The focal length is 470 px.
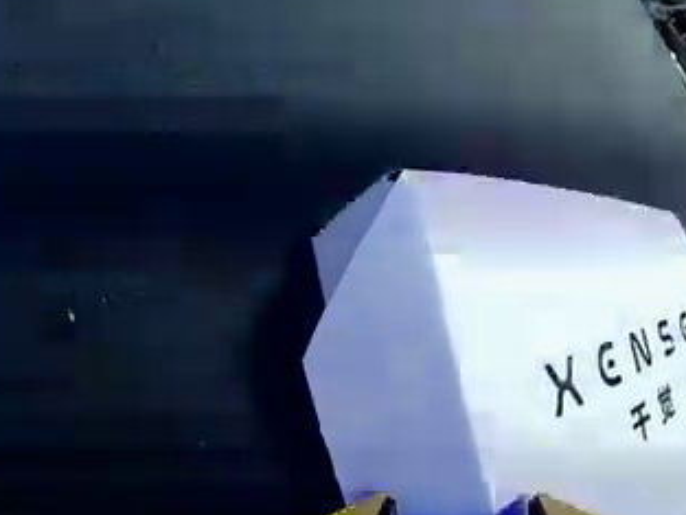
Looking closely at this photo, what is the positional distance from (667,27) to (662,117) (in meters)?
1.389

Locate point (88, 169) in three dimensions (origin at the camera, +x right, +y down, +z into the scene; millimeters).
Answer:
(-70, -26, 111)

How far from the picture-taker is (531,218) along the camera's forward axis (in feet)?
0.418

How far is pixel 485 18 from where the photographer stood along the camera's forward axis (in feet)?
0.779

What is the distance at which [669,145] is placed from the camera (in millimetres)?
366

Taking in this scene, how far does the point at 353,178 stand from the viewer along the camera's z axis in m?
0.153

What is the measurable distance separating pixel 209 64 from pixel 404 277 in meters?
0.097

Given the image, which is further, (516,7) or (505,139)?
(516,7)

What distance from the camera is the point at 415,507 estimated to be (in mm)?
98

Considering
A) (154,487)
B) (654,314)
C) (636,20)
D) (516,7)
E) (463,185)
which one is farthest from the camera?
(636,20)

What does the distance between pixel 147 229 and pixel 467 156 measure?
0.425ft

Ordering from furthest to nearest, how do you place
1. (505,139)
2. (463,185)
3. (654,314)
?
1. (505,139)
2. (654,314)
3. (463,185)

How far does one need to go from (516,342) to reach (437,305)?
0.085 feet

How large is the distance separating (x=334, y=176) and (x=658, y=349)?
0.136 metres

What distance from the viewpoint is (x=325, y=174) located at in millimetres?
148

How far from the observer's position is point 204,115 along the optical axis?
133mm

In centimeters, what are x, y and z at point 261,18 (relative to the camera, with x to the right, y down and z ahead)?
(-3.5, -8.9, 15.6)

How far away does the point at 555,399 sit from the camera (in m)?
0.105

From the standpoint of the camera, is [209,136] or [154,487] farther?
[209,136]

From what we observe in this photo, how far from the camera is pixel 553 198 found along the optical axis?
0.138 meters

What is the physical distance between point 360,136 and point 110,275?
9.5cm

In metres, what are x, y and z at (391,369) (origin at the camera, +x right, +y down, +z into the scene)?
(0.011, 0.026, 0.105)

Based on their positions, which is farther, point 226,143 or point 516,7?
point 516,7
